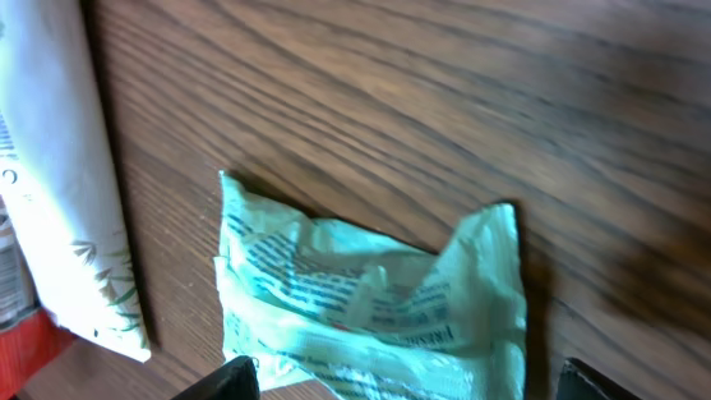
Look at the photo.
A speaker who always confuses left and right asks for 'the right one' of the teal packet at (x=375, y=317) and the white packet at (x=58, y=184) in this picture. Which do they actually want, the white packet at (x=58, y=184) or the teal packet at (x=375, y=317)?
the white packet
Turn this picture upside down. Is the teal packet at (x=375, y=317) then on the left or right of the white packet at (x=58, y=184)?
left
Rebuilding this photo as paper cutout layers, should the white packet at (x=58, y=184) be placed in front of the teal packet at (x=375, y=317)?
no
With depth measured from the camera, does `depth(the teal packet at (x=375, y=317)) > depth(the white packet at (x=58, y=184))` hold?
no
